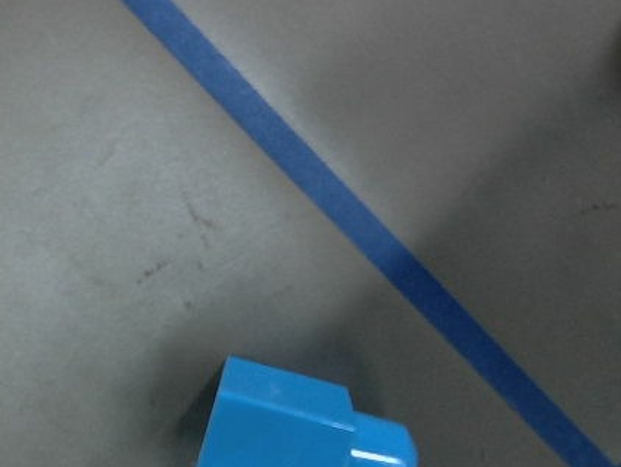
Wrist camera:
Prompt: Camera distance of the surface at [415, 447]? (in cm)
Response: 20.6 centimetres

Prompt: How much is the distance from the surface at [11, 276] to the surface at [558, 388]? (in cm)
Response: 16.5 centimetres

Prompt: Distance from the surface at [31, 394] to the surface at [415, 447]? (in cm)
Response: 11.8 centimetres

